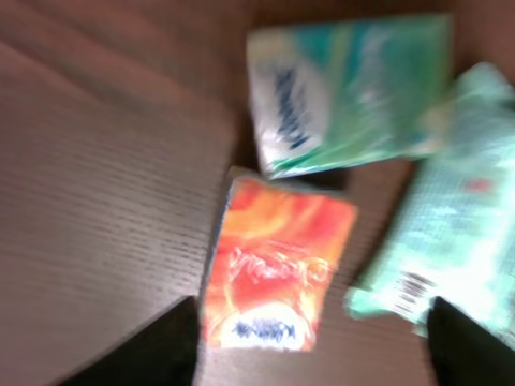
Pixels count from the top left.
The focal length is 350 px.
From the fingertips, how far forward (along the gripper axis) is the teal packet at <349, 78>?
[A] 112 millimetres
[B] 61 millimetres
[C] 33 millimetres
[B]

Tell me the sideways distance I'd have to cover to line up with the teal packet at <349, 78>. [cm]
right 1.5 centimetres

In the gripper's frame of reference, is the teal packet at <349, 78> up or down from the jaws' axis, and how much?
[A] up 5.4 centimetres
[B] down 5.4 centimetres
[A]

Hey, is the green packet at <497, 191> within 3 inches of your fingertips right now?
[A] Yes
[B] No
[B]

